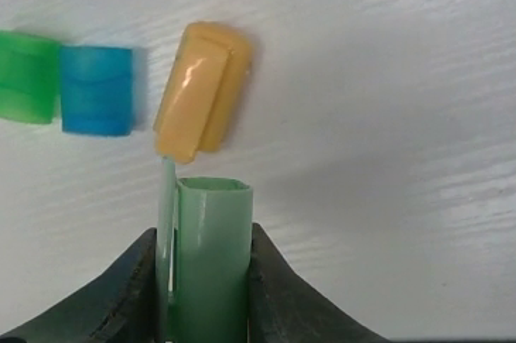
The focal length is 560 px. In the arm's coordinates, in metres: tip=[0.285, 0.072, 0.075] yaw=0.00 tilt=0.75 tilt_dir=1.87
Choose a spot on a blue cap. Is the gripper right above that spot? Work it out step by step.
Blue cap: at (96, 74)
Spot straight below the gripper: (247, 197)
Offset right in the picture ≈ -0.049 m
Offset up in the picture ≈ 0.044 m
Picture right, in the arm's axes = (cos(yaw), sin(yaw)) = (cos(0.00), sin(0.00)) = (1.000, 0.000)
Picture up, in the arm's axes = (-sin(yaw), cos(yaw)) = (0.000, 1.000)
Move = offset right × picture right + offset up × picture up = -0.049 × (1.000, 0.000) + 0.044 × (0.000, 1.000) = (-0.049, 0.044) m
Target = tip + move = (0.285, 0.072) + (-0.049, 0.044) = (0.236, 0.116) m
Length of the move = √((-0.049)² + 0.044²) = 0.066 m
Lined up (within 0.02 m)? 0.066 ≥ 0.02, so no
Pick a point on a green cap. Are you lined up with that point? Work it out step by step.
Green cap: at (20, 88)
Spot straight below the gripper: (247, 197)
Offset right in the picture ≈ -0.079 m
Offset up in the picture ≈ 0.039 m
Picture right, in the arm's axes = (cos(yaw), sin(yaw)) = (cos(0.00), sin(0.00)) = (1.000, 0.000)
Picture up, in the arm's axes = (-sin(yaw), cos(yaw)) = (0.000, 1.000)
Move = offset right × picture right + offset up × picture up = -0.079 × (1.000, 0.000) + 0.039 × (0.000, 1.000) = (-0.079, 0.039) m
Target = tip + move = (0.285, 0.072) + (-0.079, 0.039) = (0.206, 0.111) m
Length of the move = √((-0.079)² + 0.039²) = 0.088 m
Lined up (within 0.02 m)? 0.088 ≥ 0.02, so no
